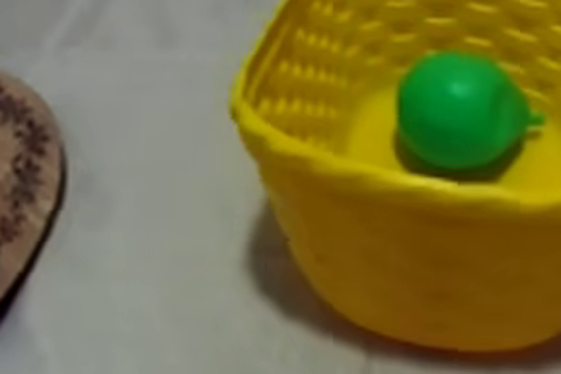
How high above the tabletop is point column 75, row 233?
about 0.0cm
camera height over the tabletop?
about 26.9cm
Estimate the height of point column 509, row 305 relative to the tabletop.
about 4.5cm
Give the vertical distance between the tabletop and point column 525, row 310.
about 4.1cm
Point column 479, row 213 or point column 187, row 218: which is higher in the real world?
point column 479, row 213
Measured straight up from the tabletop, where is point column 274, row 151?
about 10.0cm
